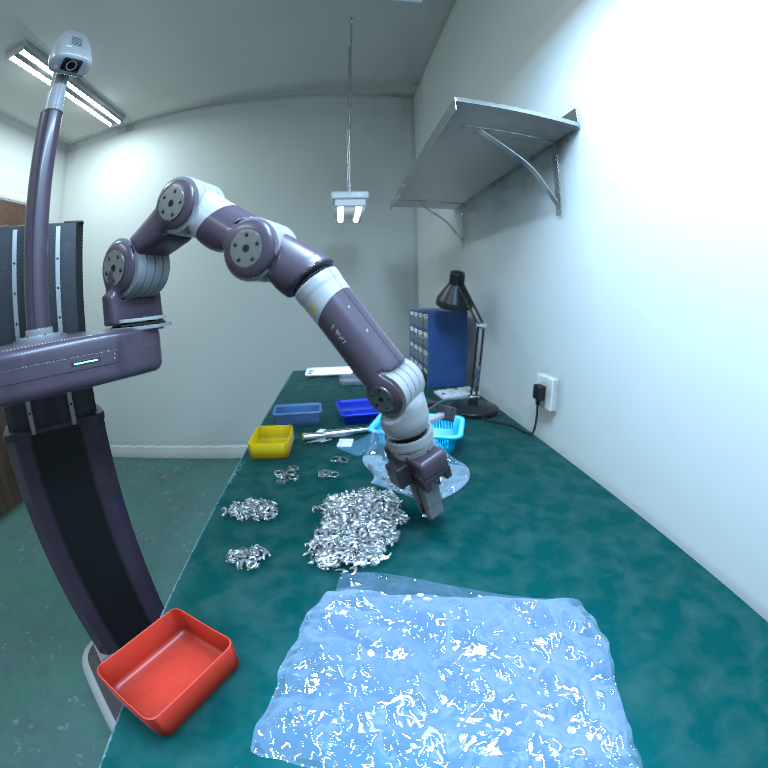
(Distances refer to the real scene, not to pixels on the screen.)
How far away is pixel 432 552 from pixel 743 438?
487 mm

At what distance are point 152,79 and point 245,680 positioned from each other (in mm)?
2781

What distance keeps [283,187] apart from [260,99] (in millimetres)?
744

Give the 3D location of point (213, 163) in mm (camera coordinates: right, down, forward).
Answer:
(-1175, -1519, 2140)

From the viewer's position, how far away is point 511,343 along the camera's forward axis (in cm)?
115.4

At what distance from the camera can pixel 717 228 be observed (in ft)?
1.216

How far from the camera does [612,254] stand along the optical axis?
635 millimetres

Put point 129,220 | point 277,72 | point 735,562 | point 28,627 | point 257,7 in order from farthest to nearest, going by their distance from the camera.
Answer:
point 129,220
point 277,72
point 257,7
point 28,627
point 735,562

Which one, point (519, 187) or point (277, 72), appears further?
point (277, 72)

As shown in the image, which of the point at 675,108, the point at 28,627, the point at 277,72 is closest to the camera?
the point at 675,108

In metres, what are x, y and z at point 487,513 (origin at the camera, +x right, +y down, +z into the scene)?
(0.177, 0.222, 0.610)

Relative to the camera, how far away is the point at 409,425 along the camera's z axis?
19.58 inches

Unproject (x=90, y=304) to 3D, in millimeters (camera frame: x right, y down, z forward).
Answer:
(-2206, -598, 2229)

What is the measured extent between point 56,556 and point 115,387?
227.0cm

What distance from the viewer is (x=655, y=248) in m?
0.514

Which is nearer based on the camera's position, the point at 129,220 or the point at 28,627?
the point at 28,627

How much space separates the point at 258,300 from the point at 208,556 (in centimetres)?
216.0

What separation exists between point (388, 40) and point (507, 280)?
1.629 m

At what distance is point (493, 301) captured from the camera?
1275 mm

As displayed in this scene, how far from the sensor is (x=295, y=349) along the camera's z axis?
2.507m

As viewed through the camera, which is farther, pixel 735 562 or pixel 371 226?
pixel 371 226

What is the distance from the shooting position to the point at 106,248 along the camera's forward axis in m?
2.157

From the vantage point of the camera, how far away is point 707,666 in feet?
0.733
